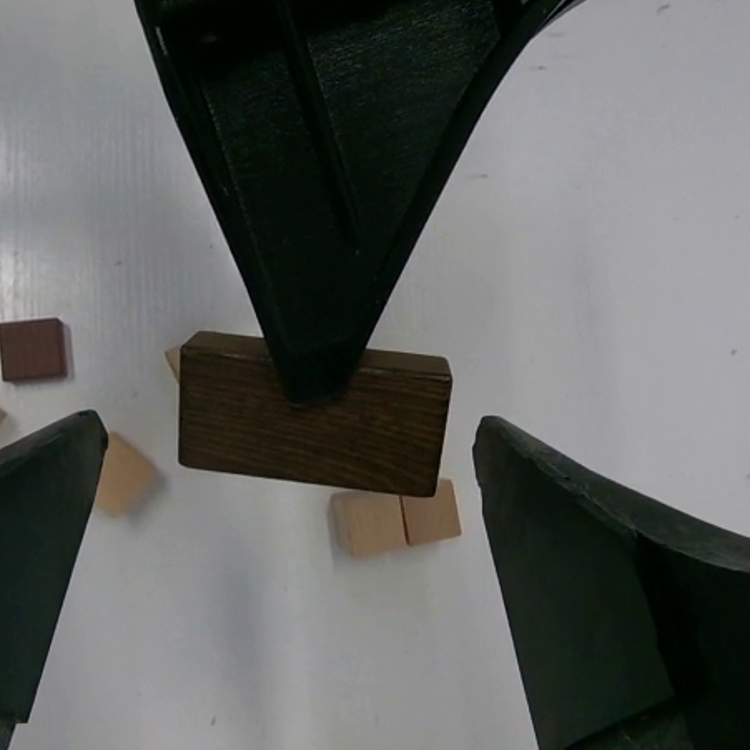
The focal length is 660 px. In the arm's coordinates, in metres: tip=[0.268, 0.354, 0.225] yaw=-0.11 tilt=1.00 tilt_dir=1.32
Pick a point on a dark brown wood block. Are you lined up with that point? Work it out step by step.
Dark brown wood block: at (375, 441)
Where the gripper would land if it went straight down: (286, 428)
Error right in the image: about 0.018 m
Error up in the image: about -0.003 m
Image right, in the arm's axes = (cos(yaw), sin(yaw)) = (cos(-0.11), sin(-0.11)) = (0.994, -0.110)
Image up, in the arm's axes = (-sin(yaw), cos(yaw)) = (0.110, 0.994)
Move = error right * image right + error up * image up = 0.018 * (0.994, -0.110) + (-0.003) * (0.110, 0.994) = (0.018, -0.005) m
Target = tip + move = (0.268, 0.354) + (0.018, -0.005) = (0.286, 0.349) m
Length of the move = sqrt(0.018^2 + (-0.005)^2) = 0.019 m
Lined up (within 0.02 m)? 0.019 < 0.02, so yes
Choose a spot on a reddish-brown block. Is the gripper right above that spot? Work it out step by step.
Reddish-brown block: at (32, 343)
Where the gripper would land if it went straight down: (286, 428)
Error right in the image: about -0.097 m
Error up in the image: about 0.041 m
Image right, in the arm's axes = (cos(yaw), sin(yaw)) = (cos(-0.11), sin(-0.11)) = (0.994, -0.110)
Image up, in the arm's axes = (-sin(yaw), cos(yaw)) = (0.110, 0.994)
Move = error right * image right + error up * image up = -0.097 * (0.994, -0.110) + 0.041 * (0.110, 0.994) = (-0.092, 0.051) m
Target = tip + move = (0.268, 0.354) + (-0.092, 0.051) = (0.176, 0.405) m
Length of the move = sqrt((-0.092)^2 + 0.051^2) = 0.105 m
Lined up (within 0.02 m)? 0.105 >= 0.02, so no
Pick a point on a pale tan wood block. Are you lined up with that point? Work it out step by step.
Pale tan wood block: at (368, 518)
Where the gripper would land if it went straight down: (286, 428)
Error right in the image: about 0.075 m
Error up in the image: about -0.047 m
Image right, in the arm's axes = (cos(yaw), sin(yaw)) = (cos(-0.11), sin(-0.11)) = (0.994, -0.110)
Image up, in the arm's axes = (-sin(yaw), cos(yaw)) = (0.110, 0.994)
Move = error right * image right + error up * image up = 0.075 * (0.994, -0.110) + (-0.047) * (0.110, 0.994) = (0.069, -0.055) m
Target = tip + move = (0.268, 0.354) + (0.069, -0.055) = (0.337, 0.299) m
Length of the move = sqrt(0.069^2 + (-0.055)^2) = 0.088 m
Lined up (within 0.02 m)? 0.088 >= 0.02, so no
